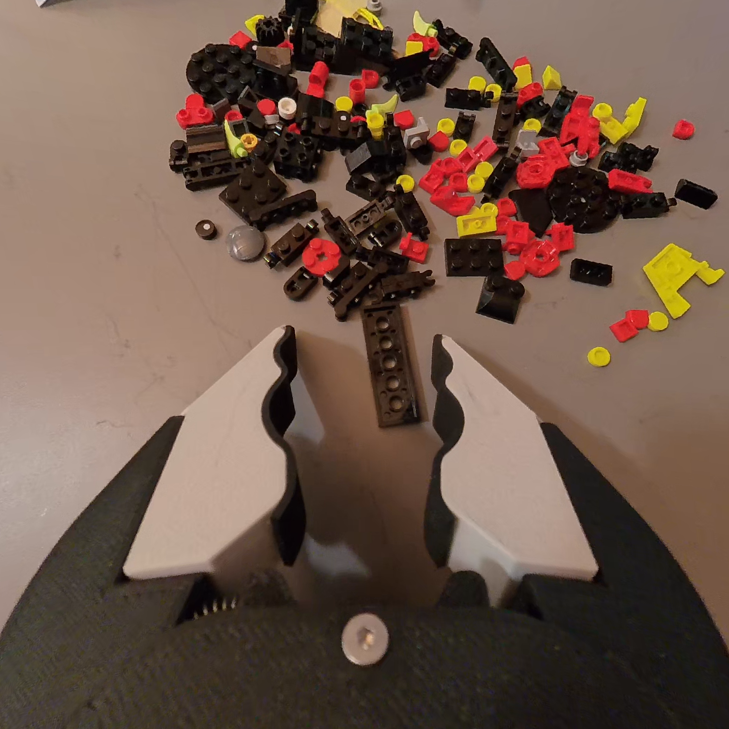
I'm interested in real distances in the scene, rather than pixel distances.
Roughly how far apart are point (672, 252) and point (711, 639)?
167 millimetres

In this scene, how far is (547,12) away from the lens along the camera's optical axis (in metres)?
0.20

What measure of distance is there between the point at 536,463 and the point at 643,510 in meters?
0.10

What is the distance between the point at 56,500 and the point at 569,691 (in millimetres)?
164

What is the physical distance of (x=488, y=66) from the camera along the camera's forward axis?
7.44 inches

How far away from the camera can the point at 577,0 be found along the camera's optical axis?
0.21 meters

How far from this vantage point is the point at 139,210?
168 mm

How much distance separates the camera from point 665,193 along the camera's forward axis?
7.05 inches

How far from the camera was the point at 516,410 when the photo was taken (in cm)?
9.4

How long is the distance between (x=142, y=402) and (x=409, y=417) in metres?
0.10

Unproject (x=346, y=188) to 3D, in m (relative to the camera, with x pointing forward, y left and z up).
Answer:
(0.174, 0.007, 0.077)

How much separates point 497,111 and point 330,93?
7.8 cm

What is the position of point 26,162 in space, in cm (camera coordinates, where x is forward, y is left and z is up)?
(17.2, 14.4, 8.6)

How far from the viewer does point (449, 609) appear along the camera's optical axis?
53mm

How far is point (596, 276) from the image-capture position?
6.46 inches

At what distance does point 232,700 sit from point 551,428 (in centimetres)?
7.8

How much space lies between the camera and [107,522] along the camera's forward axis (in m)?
0.07

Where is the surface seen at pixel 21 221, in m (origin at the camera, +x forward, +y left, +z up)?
(0.165, 0.140, 0.058)
